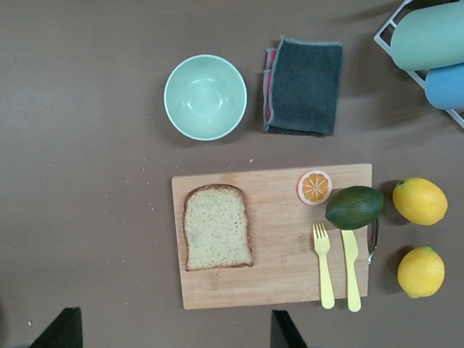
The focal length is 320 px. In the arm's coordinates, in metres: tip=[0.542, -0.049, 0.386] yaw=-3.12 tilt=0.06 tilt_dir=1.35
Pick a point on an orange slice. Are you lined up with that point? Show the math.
Orange slice: pixel (315, 186)
Where the gripper would land: (194, 198)
Offset right in the picture ~ 0.197 m
Offset up in the picture ~ 0.018 m
Picture right, in the arm's axes = (cos(yaw), sin(yaw)) = (cos(-3.12), sin(-3.12)) = (-1.000, -0.022)
Picture up, in the arm's axes = (-sin(yaw), cos(yaw)) = (0.022, -1.000)
Move = offset right * picture right + offset up * picture up = 0.197 * (-1.000, -0.022) + 0.018 * (0.022, -1.000) = (-0.197, -0.022) m
Goal = tip + move = (0.542, -0.049) + (-0.197, -0.022) = (0.345, -0.071) m
Length of the move = sqrt((-0.197)**2 + (-0.022)**2) = 0.198 m
Lined up (within 0.02 m)? 0.198 >= 0.02, so no
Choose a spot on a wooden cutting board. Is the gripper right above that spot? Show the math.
Wooden cutting board: pixel (282, 276)
Where the gripper would land: (194, 198)
Offset right in the picture ~ 0.150 m
Offset up in the picture ~ -0.141 m
Picture right, in the arm's axes = (cos(yaw), sin(yaw)) = (cos(-3.12), sin(-3.12)) = (-1.000, -0.022)
Picture up, in the arm's axes = (-sin(yaw), cos(yaw)) = (0.022, -1.000)
Move = offset right * picture right + offset up * picture up = 0.150 * (-1.000, -0.022) + (-0.141) * (0.022, -1.000) = (-0.153, 0.138) m
Goal = tip + move = (0.542, -0.049) + (-0.153, 0.138) = (0.389, 0.089) m
Length of the move = sqrt((-0.153)**2 + 0.138**2) = 0.206 m
Lined up (within 0.02 m)? 0.206 >= 0.02, so no
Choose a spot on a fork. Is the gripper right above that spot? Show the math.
Fork: pixel (323, 245)
Where the gripper would land: (194, 198)
Offset right in the picture ~ 0.213 m
Offset up in the picture ~ -0.082 m
Picture right, in the arm's axes = (cos(yaw), sin(yaw)) = (cos(-3.12), sin(-3.12)) = (-1.000, -0.022)
Picture up, in the arm's axes = (-sin(yaw), cos(yaw)) = (0.022, -1.000)
Move = offset right * picture right + offset up * picture up = 0.213 * (-1.000, -0.022) + (-0.082) * (0.022, -1.000) = (-0.215, 0.077) m
Goal = tip + move = (0.542, -0.049) + (-0.215, 0.077) = (0.327, 0.028) m
Length of the move = sqrt((-0.215)**2 + 0.077**2) = 0.228 m
Lined up (within 0.02 m)? 0.228 >= 0.02, so no
